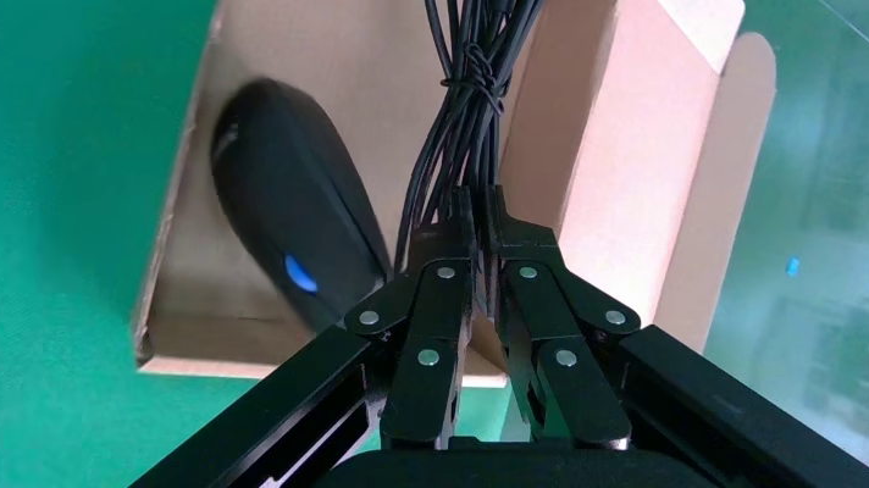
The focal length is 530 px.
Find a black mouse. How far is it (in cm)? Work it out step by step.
Pixel: (286, 179)
Opposite edges: (237, 233), (354, 168)
Size in pixels = √((354 − 237)² + (233 − 168)²) = 134 px
Real size ≈ 5.4 cm
Distance from the camera = focal length × real size / size in pixels = 530 × 5.4 / 134 = 21.4 cm
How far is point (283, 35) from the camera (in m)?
0.237
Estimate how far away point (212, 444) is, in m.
0.073
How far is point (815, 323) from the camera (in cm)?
59.8
